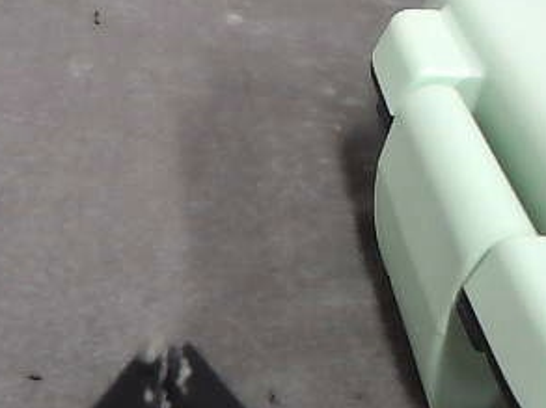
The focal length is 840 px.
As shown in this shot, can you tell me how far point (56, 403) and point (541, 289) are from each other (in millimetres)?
138

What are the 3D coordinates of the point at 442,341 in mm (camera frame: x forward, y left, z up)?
(244, -46, -38)

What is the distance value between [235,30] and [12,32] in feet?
0.39

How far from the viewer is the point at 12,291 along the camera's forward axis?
279mm

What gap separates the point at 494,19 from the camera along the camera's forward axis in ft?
0.96

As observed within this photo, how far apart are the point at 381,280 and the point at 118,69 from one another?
0.564 ft

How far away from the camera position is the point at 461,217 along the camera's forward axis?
9.13 inches

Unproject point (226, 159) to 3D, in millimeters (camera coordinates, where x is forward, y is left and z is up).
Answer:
(358, 20, 19)

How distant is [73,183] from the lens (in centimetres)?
32.8

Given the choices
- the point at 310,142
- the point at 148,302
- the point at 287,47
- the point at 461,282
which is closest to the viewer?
the point at 461,282

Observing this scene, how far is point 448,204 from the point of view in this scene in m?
0.24

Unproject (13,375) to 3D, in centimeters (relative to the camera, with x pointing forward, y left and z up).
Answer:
(25.3, 7.9, -5.2)

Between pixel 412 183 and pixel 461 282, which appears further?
pixel 412 183

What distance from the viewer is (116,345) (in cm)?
26.8

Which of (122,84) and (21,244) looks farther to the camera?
(122,84)

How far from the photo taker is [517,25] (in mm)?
290

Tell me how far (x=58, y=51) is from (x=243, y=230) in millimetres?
153

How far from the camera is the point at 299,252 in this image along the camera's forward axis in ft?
1.04

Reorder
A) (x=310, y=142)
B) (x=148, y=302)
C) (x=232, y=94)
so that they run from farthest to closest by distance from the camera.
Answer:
(x=232, y=94)
(x=310, y=142)
(x=148, y=302)

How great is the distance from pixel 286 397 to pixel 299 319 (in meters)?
0.03

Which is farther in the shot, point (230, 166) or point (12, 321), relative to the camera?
point (230, 166)

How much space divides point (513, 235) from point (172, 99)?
0.21 metres

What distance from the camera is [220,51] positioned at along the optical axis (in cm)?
43.2
